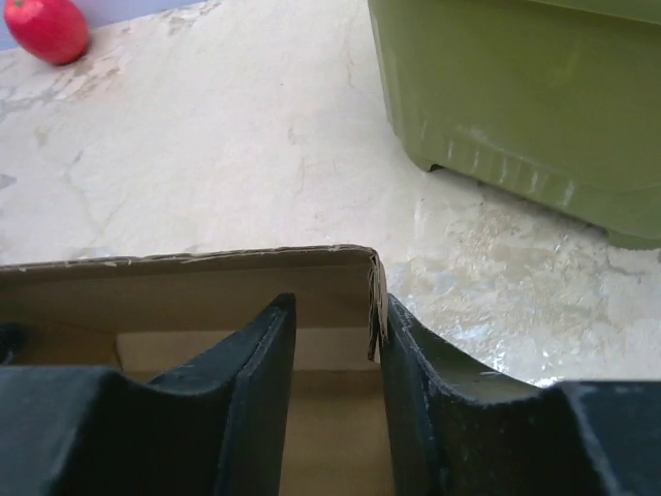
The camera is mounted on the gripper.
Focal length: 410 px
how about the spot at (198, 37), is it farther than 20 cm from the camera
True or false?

true

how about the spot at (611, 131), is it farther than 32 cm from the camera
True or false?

false

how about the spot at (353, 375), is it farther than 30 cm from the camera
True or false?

false

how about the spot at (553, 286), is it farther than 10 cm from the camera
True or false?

true

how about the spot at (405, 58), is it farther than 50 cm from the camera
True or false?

false

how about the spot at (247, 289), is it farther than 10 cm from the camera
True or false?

true

